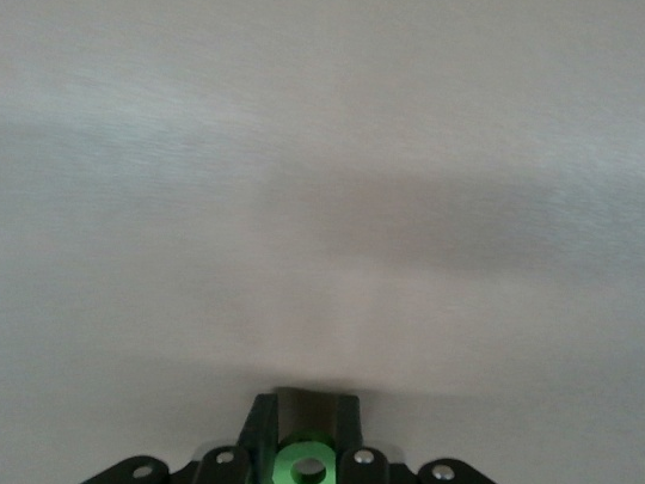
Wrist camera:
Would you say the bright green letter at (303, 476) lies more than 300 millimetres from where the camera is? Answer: No
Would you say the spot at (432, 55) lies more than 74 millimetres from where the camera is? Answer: Yes
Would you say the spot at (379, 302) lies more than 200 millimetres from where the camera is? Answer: No
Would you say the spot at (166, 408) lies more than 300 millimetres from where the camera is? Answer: No
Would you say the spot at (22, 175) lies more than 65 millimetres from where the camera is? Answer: Yes
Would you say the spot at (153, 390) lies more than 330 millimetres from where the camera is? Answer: No
